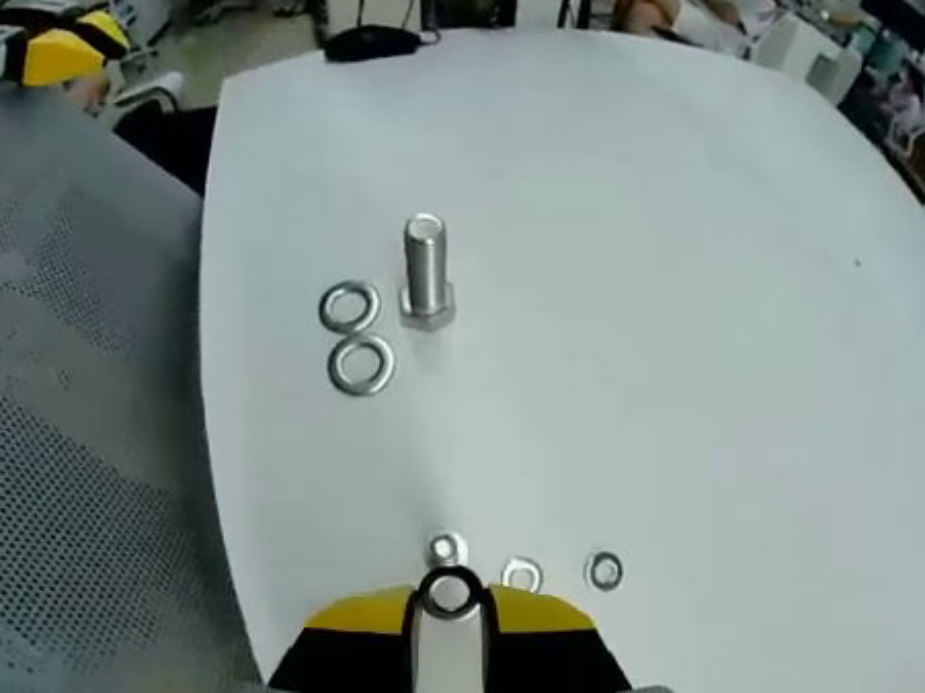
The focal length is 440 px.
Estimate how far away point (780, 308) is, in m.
0.252
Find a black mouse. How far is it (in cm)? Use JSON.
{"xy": [357, 44], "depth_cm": 37.2}
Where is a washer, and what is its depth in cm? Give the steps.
Pixel: (357, 290)
Edges: (320, 308), (378, 308)
Size in pixels = 378 - 320 = 58 px
Physical size ≈ 3.5 cm
Depth = focal length × physical size / size in pixels = 440 × 3.5 / 58 = 26.6 cm
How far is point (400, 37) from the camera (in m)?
0.375
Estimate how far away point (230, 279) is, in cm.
26.0
